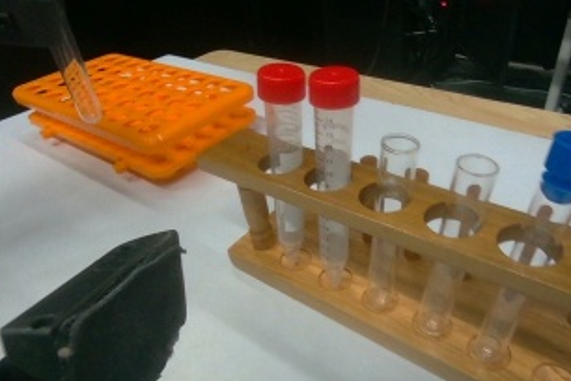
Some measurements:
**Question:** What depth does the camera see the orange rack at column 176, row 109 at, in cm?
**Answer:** ~35.5 cm

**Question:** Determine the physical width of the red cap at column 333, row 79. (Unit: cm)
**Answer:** ~1.9 cm

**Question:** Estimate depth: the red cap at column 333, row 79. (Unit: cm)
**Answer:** ~15.8 cm

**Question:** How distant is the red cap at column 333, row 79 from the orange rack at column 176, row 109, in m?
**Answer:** ~0.246 m

